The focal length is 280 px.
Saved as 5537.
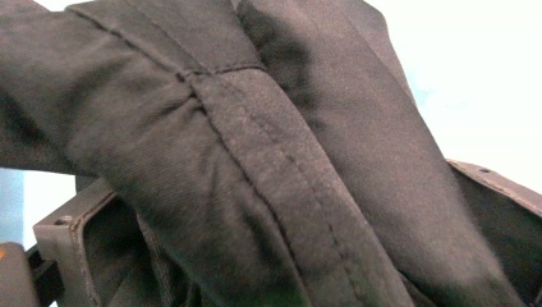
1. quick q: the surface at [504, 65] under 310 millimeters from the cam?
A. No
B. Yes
B
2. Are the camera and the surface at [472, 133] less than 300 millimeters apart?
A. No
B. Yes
B
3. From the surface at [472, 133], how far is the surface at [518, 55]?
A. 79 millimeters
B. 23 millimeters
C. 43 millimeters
A
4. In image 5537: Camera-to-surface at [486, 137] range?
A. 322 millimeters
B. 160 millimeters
B
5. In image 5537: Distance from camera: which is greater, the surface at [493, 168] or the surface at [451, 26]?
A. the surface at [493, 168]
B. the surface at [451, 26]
B
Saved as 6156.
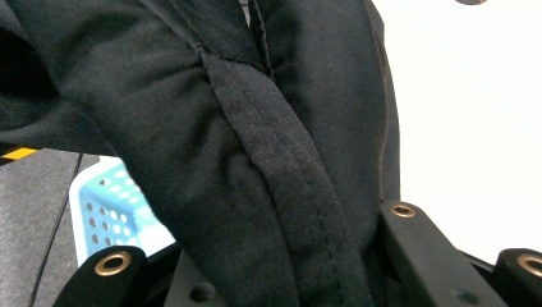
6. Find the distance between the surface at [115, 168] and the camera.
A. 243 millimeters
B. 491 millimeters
A
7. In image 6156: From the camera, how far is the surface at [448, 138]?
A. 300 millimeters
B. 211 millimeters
A
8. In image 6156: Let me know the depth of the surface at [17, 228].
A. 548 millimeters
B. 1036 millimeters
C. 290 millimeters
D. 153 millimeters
B
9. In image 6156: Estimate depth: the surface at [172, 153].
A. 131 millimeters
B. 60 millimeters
B
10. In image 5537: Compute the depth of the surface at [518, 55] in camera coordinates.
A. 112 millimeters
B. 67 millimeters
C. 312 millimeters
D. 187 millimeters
D
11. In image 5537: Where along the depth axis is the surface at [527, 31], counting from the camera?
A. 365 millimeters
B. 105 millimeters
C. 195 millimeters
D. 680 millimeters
C
